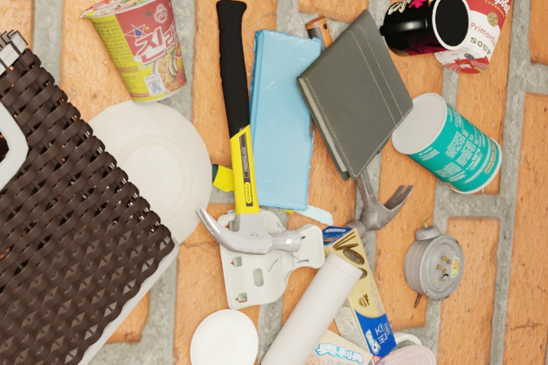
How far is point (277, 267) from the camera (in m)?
1.01
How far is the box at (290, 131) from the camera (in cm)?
105.4
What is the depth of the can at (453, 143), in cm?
121.2
